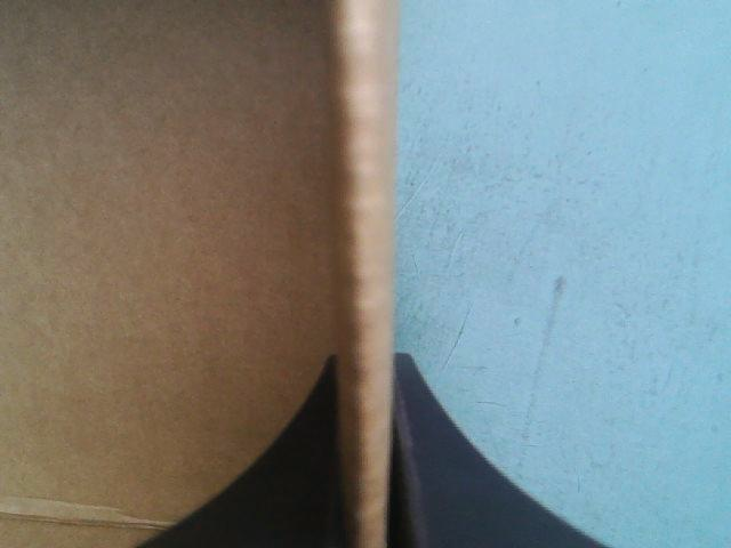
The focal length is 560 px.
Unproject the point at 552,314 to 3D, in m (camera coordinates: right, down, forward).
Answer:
(0.123, 0.043, 0.369)

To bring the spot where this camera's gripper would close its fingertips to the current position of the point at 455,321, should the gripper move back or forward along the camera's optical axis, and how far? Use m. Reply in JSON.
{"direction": "forward", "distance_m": 0.249}

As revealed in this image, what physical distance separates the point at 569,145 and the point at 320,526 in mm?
378

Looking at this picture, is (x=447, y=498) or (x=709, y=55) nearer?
(x=447, y=498)

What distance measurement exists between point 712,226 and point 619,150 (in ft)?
0.255

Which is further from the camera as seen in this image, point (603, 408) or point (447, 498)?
point (603, 408)

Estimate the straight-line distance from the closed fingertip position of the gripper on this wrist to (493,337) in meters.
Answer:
0.261

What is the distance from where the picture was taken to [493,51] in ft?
1.360

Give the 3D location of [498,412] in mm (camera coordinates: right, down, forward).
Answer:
(85, 103, 357)

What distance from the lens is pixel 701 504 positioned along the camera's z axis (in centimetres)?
33.9

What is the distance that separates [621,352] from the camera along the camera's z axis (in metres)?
0.361

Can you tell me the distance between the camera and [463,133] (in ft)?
1.317

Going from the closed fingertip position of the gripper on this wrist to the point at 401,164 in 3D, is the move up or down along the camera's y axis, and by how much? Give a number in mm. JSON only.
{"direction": "up", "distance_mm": 91}

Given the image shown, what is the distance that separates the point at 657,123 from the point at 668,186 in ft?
0.151

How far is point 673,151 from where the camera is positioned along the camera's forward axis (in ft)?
1.283

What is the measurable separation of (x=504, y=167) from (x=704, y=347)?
17.1 centimetres

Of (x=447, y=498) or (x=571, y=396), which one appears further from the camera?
(x=571, y=396)

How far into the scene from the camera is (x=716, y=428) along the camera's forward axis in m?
0.348

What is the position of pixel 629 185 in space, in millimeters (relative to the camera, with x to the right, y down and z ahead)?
(181, -43, 387)

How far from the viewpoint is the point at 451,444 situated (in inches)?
3.30

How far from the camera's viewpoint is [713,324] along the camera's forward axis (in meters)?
0.363

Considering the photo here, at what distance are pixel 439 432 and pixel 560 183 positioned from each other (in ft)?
1.098

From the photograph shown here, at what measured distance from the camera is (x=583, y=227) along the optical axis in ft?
1.252

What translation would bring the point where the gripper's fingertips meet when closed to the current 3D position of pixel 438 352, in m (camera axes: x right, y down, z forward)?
(0.047, 0.035, 0.245)
